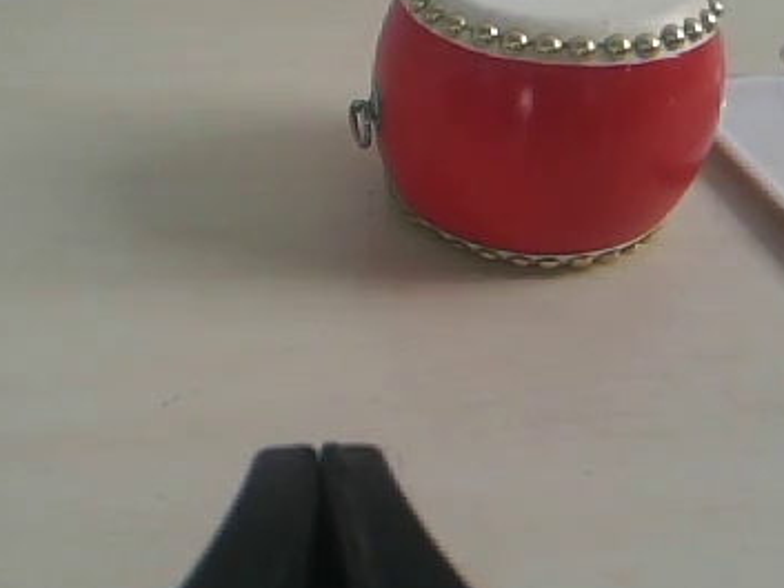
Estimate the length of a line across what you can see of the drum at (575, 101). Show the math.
Actual size: about 13.4 cm
Endpoints: (380, 29), (707, 150)
Size in pixels = sqrt((707 - 380)^2 + (150 - 29)^2) = 349 px
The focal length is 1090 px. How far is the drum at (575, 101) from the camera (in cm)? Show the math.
Depth = focal length * actual size / size in pixels = 1090 * 13.4 / 349 = 41.9 cm
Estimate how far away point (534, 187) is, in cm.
40.3
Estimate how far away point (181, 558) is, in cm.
32.0
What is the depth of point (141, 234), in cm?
45.5
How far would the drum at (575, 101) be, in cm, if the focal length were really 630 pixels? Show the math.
Depth = focal length * actual size / size in pixels = 630 * 13.4 / 349 = 24.2 cm
